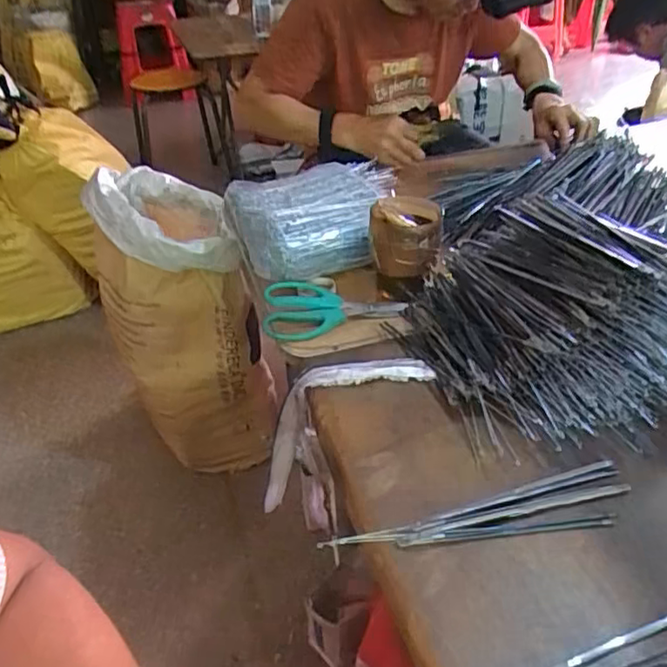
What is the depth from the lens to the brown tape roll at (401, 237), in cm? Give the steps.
Edge pixels: (405, 196), (405, 278)
True size parallel to the image plane ≈ 9.8 cm
Size in pixels = 278 − 196 = 82 px
Focal length ≈ 610 px
Distance from the camera = focal length × true size ÷ size in pixels = 610 × 9.8 ÷ 82 = 72.9 cm
